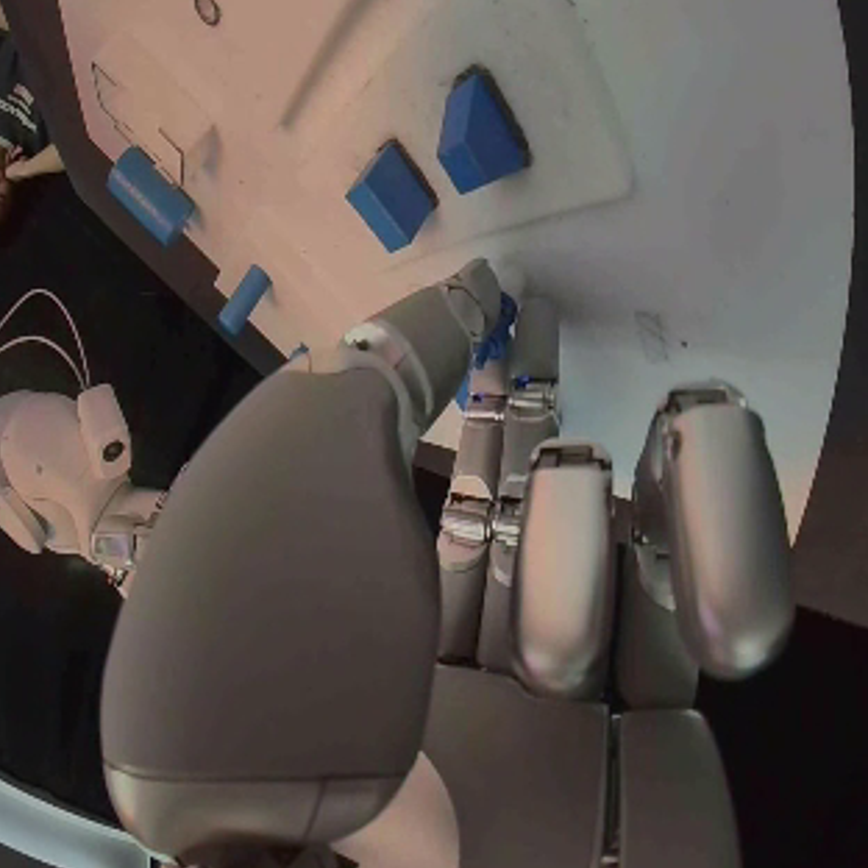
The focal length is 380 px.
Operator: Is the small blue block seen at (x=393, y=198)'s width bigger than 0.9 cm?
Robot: Yes
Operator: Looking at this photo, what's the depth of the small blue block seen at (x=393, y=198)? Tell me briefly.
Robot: The depth is 10.1 cm.
